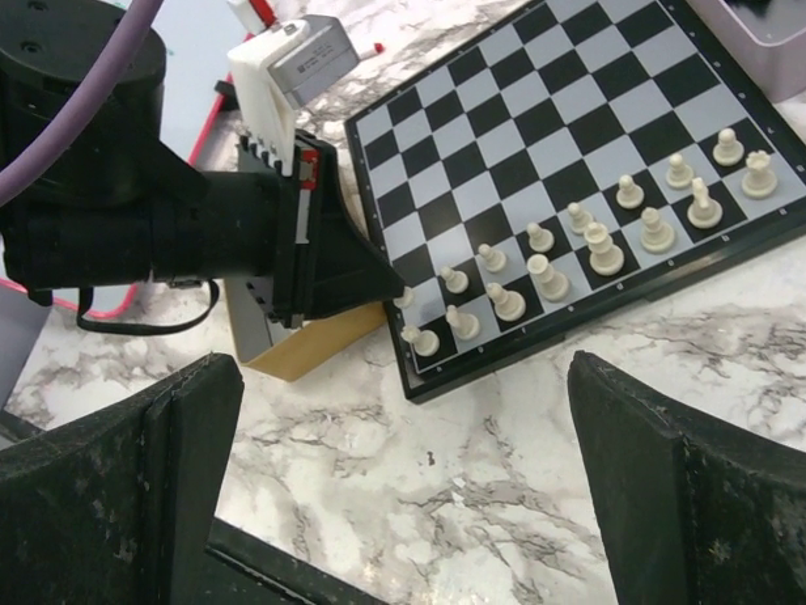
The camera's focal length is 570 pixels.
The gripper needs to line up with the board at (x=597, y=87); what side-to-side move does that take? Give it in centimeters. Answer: 13.0 centimeters right, roughly.
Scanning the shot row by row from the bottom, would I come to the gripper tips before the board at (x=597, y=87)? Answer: Yes.
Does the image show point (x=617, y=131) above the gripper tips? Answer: Yes.
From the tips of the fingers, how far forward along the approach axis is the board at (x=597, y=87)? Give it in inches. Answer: I'd say 11.4 inches.
